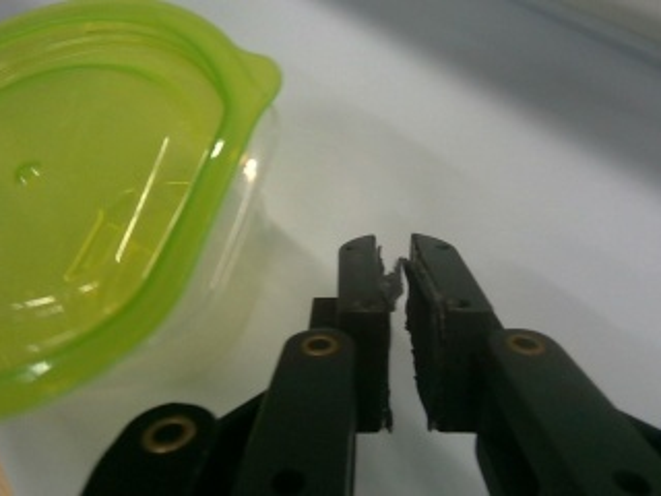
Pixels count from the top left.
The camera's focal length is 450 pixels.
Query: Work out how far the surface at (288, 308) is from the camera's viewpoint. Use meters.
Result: About 0.142 meters
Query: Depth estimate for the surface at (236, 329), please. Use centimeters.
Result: About 14.3 centimeters
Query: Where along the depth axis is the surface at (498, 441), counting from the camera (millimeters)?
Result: About 64 millimeters
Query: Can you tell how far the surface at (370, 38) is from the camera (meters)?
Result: About 0.185 meters
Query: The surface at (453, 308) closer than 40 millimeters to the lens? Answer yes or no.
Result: No
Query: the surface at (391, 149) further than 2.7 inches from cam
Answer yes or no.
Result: Yes
